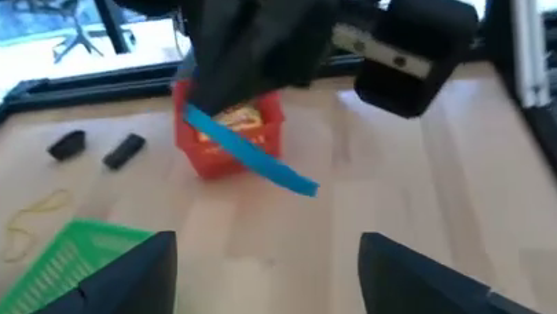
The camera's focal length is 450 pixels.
How far should I advance the hand so its fingertips are level with the green basket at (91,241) (cm)? No need to be exact. Reply in plain English.
Looks like 26 cm.
In which lateral direction, left or right, does the green basket sit relative to the gripper? Reply in plain English.
Left!
